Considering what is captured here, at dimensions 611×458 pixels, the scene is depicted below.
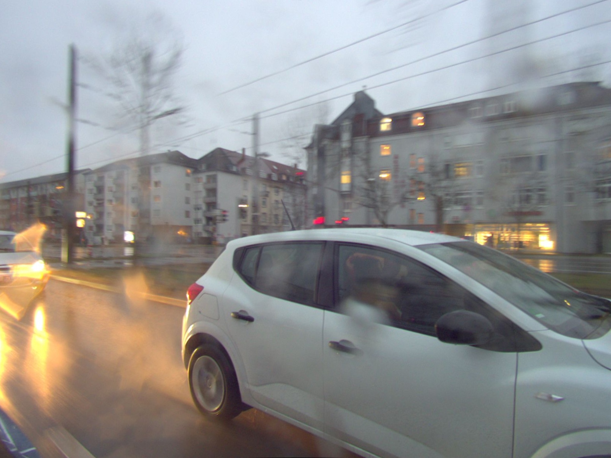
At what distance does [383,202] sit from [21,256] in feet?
115

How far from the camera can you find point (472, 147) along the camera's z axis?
41.9 meters

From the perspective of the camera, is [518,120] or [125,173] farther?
[125,173]

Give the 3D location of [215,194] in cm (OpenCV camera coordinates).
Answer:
(-1744, -665, 7396)

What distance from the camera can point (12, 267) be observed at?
10.1 m

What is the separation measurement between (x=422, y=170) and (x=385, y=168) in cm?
448

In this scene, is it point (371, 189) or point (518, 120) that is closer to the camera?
point (518, 120)

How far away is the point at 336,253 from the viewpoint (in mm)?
2450

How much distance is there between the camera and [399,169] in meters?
46.2

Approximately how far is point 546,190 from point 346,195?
21272mm

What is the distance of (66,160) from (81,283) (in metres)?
5.79

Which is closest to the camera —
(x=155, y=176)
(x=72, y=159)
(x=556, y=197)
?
(x=72, y=159)

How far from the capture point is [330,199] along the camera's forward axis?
49.2 meters

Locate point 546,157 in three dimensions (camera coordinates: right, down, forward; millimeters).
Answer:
(23986, -6906, 38322)

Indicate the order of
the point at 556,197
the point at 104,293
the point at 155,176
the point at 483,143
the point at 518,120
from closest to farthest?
the point at 518,120
the point at 104,293
the point at 556,197
the point at 483,143
the point at 155,176

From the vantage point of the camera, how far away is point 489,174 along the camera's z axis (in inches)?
1613

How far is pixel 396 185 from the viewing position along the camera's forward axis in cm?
4635

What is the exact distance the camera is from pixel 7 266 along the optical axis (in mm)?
10016

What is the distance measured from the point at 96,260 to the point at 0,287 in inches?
592

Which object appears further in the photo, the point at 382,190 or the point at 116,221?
the point at 116,221

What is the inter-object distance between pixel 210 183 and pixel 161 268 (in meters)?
59.5

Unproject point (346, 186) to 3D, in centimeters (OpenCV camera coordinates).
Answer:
(520, -521, 4800)

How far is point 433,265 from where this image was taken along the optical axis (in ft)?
11.1
